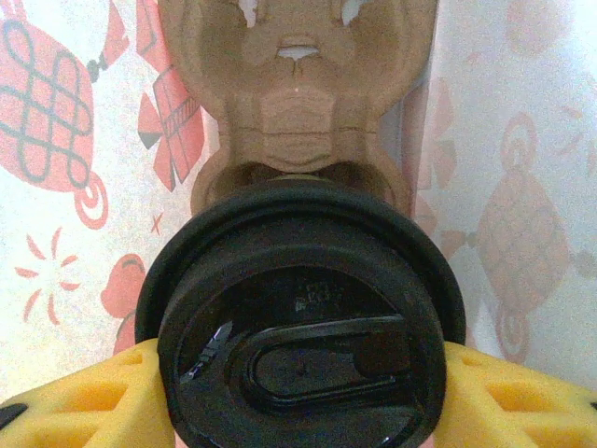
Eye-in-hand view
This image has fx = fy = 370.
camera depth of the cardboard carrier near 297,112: 163 mm
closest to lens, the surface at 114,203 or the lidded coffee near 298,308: the lidded coffee near 298,308
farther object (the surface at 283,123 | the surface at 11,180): the surface at 283,123
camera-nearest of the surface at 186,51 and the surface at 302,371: the surface at 302,371
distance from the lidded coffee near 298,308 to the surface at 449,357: 36 mm
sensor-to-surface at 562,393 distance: 66 mm
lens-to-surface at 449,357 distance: 82 mm
